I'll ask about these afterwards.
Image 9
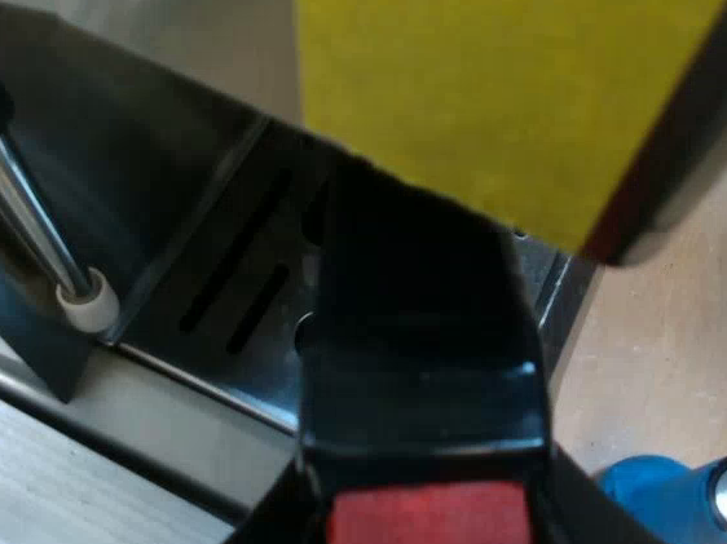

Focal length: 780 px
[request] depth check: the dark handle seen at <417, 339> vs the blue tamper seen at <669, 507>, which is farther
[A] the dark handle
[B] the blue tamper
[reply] [B] the blue tamper
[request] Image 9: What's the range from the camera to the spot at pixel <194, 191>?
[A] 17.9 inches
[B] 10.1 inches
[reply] [B] 10.1 inches
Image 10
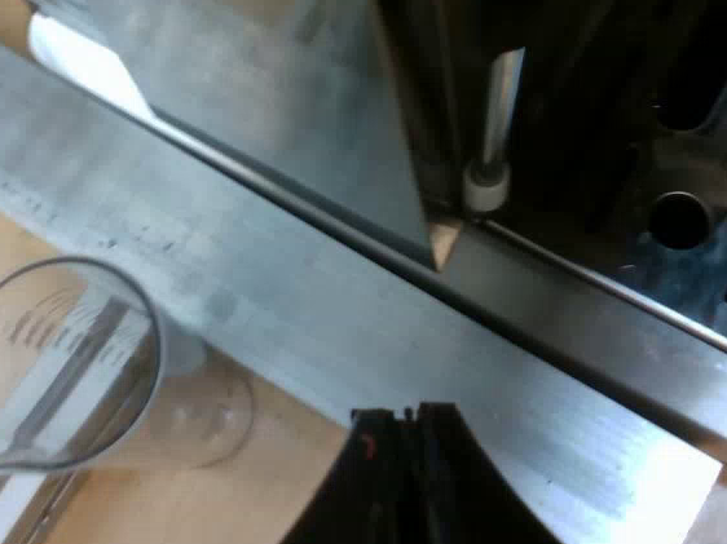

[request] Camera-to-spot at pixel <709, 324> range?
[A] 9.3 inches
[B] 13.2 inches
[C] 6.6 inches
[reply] [A] 9.3 inches
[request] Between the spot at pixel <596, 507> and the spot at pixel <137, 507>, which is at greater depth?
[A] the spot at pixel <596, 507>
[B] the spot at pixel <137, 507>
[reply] [B] the spot at pixel <137, 507>
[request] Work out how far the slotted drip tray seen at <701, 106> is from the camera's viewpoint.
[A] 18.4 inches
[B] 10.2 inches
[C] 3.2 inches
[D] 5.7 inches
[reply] [B] 10.2 inches
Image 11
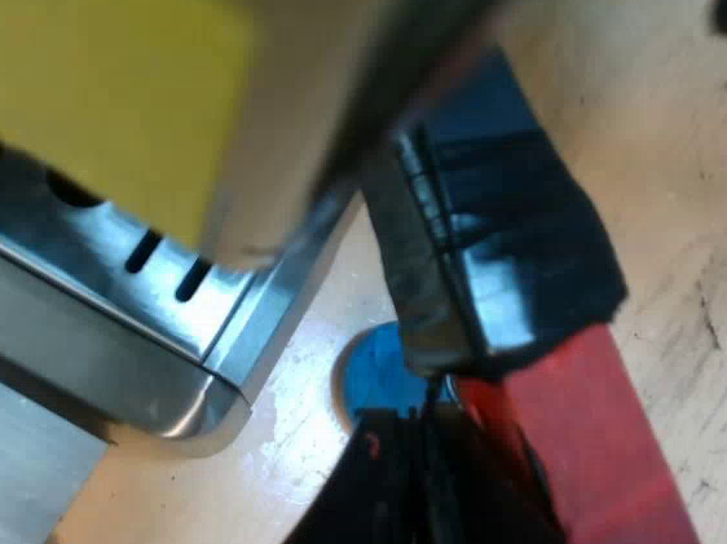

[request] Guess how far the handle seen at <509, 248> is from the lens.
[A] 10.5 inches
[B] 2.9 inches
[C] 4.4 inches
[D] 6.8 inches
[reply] [C] 4.4 inches
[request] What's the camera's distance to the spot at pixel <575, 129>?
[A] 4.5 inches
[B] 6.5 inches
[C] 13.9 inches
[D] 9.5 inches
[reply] [C] 13.9 inches
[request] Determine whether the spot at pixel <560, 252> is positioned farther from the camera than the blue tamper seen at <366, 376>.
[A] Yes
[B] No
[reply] [B] No
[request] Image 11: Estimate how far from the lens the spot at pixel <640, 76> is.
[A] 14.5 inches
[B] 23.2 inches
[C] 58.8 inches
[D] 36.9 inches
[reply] [A] 14.5 inches
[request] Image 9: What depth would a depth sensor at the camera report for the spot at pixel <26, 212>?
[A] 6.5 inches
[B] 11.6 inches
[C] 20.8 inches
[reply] [A] 6.5 inches
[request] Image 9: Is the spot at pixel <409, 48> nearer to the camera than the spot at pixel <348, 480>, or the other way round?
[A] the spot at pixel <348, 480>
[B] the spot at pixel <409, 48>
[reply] [B] the spot at pixel <409, 48>
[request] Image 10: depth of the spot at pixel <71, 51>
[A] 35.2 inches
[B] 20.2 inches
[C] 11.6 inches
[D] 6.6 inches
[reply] [C] 11.6 inches
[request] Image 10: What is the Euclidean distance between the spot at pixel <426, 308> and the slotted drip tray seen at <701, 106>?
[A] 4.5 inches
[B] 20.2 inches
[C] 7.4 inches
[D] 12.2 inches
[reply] [A] 4.5 inches
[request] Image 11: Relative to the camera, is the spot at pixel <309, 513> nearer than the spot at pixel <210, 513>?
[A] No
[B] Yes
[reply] [B] Yes
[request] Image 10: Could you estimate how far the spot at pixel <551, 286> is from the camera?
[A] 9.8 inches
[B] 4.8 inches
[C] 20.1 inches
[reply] [A] 9.8 inches
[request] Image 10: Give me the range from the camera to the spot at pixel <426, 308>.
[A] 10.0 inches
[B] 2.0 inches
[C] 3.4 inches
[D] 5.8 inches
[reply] [A] 10.0 inches
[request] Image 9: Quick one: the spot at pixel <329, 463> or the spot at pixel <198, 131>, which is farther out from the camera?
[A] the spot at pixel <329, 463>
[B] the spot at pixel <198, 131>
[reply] [B] the spot at pixel <198, 131>
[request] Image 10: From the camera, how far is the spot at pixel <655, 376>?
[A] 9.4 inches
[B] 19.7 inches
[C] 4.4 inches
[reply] [A] 9.4 inches
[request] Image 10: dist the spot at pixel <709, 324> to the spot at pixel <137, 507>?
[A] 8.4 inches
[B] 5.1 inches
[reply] [A] 8.4 inches
